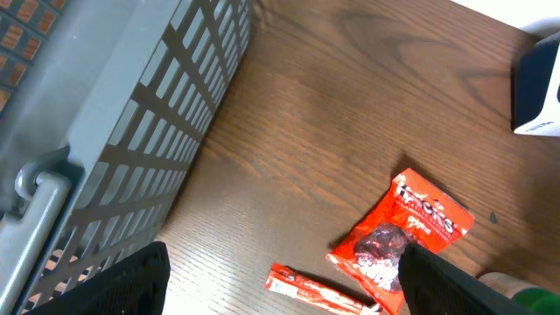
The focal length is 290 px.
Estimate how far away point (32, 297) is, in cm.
14.0
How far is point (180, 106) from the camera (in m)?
0.218
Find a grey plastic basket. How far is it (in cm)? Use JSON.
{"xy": [111, 106], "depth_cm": 11.9}
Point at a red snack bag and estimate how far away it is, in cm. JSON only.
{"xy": [416, 214], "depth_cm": 34.7}
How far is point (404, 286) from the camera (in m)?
0.093
